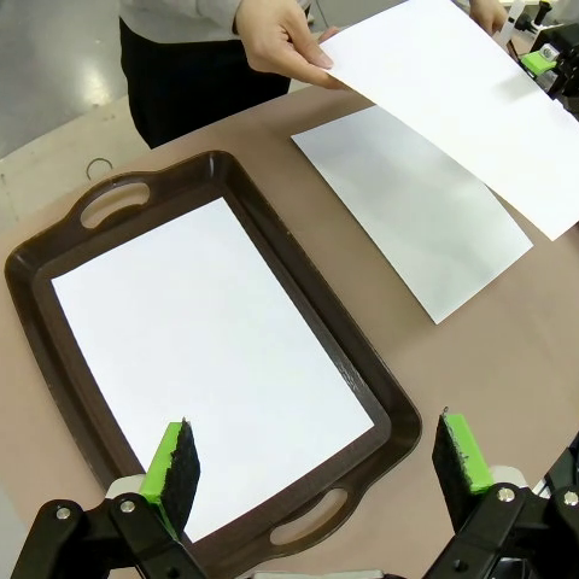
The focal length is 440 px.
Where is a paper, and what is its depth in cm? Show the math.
Position in the image: (188, 331)
Edges: (116, 418), (292, 303)
Size in the image = sqrt((292 - 116)^2 + (418 - 303)^2) = 210 px
Physical size ≈ 21.1 cm
Distance from the camera = focal length * physical size / size in the image = 440 * 21.1 / 210 = 44.2 cm
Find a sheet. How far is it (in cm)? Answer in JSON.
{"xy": [440, 228], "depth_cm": 52.8}
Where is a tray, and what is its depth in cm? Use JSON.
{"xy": [182, 187], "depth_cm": 47.5}
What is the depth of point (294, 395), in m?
0.42
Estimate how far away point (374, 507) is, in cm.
39.5
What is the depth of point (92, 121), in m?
1.44
